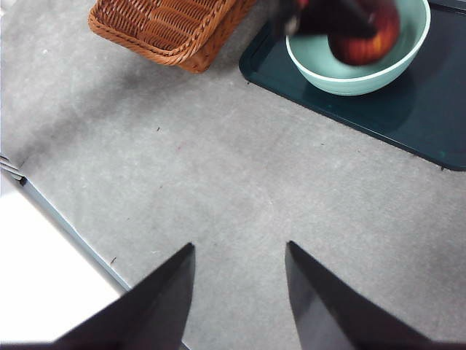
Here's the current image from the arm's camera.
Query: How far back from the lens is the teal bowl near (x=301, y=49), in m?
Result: 0.323 m
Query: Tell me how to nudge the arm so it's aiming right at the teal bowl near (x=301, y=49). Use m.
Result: 0.061 m right, 0.069 m up
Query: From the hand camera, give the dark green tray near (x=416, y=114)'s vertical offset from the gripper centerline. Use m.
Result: 0.014 m up
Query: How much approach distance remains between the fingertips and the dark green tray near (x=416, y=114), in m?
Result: 0.195 m
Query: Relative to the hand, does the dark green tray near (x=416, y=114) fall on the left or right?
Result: Right
